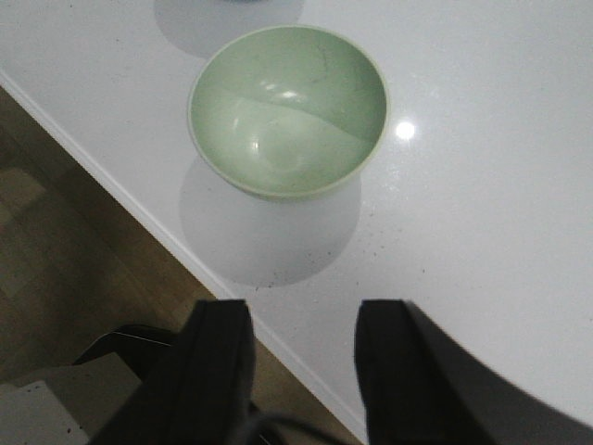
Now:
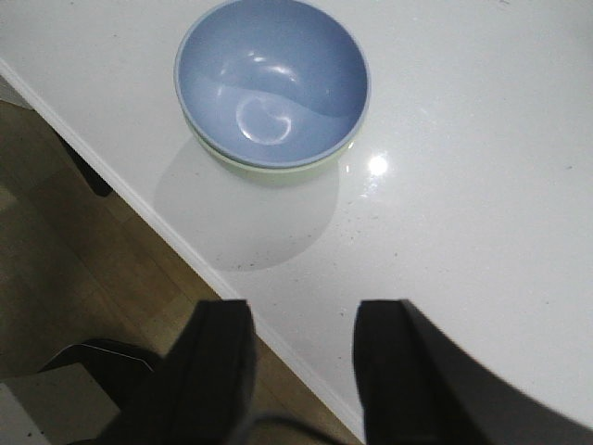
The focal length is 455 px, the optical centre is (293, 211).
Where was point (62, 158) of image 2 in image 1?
hidden
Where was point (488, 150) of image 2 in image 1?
[522, 150]
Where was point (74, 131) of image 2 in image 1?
[85, 149]
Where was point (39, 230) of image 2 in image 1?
[69, 219]
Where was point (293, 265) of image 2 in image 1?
[313, 285]
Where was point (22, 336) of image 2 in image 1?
[60, 324]
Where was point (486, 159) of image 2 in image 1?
[520, 161]
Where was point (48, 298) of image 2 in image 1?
[82, 285]
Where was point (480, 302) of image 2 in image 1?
[513, 321]
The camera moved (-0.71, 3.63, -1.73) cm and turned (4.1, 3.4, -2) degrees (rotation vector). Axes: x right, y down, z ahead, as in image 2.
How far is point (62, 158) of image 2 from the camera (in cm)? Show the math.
Match in image 1: hidden, so can't triangulate
Depth by eye ≈ 128.2 cm
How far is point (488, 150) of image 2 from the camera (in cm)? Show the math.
Match in image 1: (522, 150)
Lens distortion: small
Without the rotation = (522, 150) rotated by (-4.1, -3.4, 2) degrees = (489, 191)
Disparity in y = 191 - 150 = 41 px
Pixels from centre = 191 - 211 = -20 px
Depth = (focal length · move down - pixels from centre · move ahead) / disparity = (455 · 3.63 - (-20) · (-1.73)) / 41 = (1651.65 - 34.6) / 41 = 1617.05 / 41 = 39.4 cm
